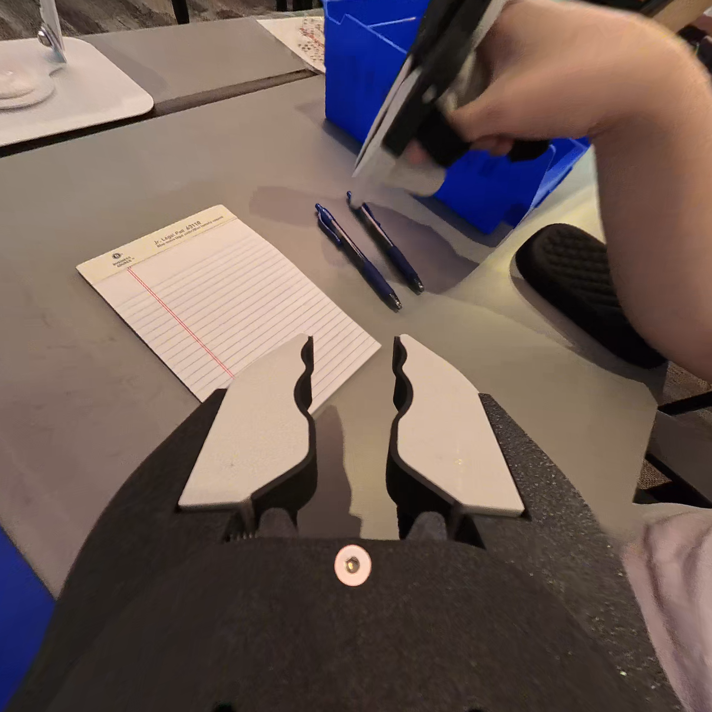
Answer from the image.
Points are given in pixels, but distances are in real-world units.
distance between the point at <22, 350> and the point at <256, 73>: 443 mm
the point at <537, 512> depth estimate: 62 mm
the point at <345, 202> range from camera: 323 mm
